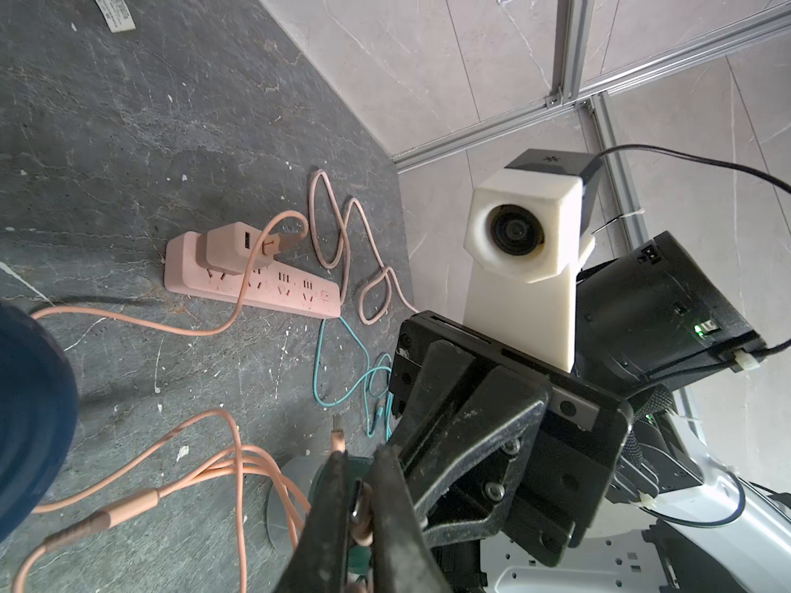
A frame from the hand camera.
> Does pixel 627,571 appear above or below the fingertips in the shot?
below
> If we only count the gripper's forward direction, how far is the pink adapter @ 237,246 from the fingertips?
167 millimetres
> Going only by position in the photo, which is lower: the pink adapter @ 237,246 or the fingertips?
the fingertips
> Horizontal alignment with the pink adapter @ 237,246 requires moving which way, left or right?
left
